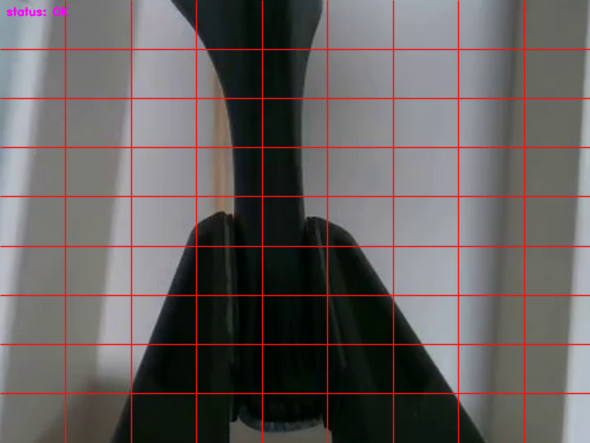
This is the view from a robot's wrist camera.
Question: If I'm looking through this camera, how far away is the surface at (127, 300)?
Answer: about 42.1 cm

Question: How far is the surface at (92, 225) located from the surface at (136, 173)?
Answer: about 6.0 cm

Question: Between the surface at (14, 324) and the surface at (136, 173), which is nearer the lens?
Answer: the surface at (14, 324)

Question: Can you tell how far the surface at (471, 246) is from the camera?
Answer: about 39.7 cm

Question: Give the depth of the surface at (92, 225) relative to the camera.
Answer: about 39.3 cm

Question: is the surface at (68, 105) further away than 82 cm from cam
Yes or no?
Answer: no

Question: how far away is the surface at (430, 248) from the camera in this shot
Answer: about 39.8 cm

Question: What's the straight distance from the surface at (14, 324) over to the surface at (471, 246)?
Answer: about 32.0 cm

